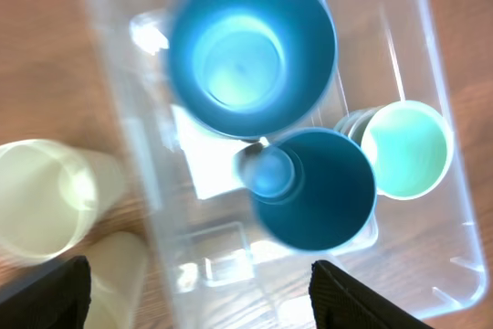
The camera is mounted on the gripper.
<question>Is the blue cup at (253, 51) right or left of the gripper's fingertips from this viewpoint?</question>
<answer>Right.</answer>
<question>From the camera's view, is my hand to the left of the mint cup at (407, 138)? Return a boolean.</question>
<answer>True</answer>
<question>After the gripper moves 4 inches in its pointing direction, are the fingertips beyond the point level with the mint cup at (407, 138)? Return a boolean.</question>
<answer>False</answer>
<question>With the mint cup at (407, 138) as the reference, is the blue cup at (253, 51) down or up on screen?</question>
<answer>Up.</answer>
